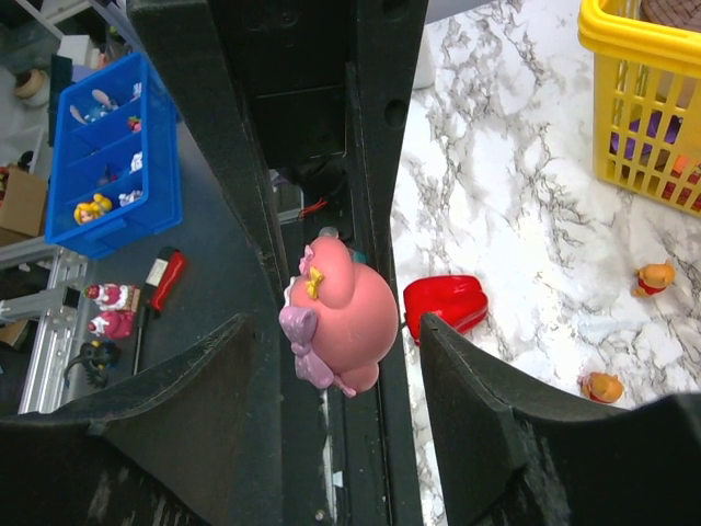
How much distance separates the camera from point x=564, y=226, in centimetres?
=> 49.5 centimeters
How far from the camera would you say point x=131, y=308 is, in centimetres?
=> 64.4 centimeters
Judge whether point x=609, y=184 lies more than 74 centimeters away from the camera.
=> No
